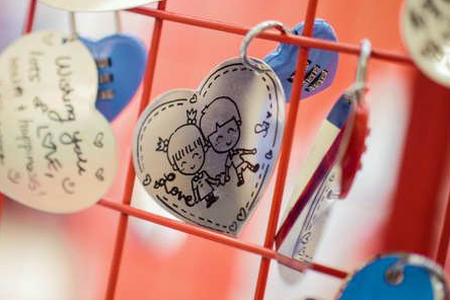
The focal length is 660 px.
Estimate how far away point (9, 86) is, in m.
0.26
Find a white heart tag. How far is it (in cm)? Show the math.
Position in the image: (42, 127)
Edge pixels: (25, 35), (56, 212)
Span in the image = √((56 − 25)² + (212 − 35)²) = 180 px
Actual span ≈ 7.0 cm
Depth = focal length × actual span / span in the image = 660 × 7.0 / 180 = 25.7 cm
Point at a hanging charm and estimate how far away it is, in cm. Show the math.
Position in the image: (325, 173)
Edge pixels: (285, 279), (370, 44)
Span in the image = √((370 − 285)² + (279 − 44)²) = 250 px
Actual span ≈ 8.5 cm
Depth = focal length × actual span / span in the image = 660 × 8.5 / 250 = 22.4 cm
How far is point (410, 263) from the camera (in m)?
0.21
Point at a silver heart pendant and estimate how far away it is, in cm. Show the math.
Position in the image: (212, 147)
Edge pixels: (169, 212), (267, 72)
Span in the image = √((267 − 169)² + (212 − 72)²) = 171 px
Actual span ≈ 6.0 cm
Depth = focal length × actual span / span in the image = 660 × 6.0 / 171 = 23.2 cm
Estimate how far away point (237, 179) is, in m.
0.23
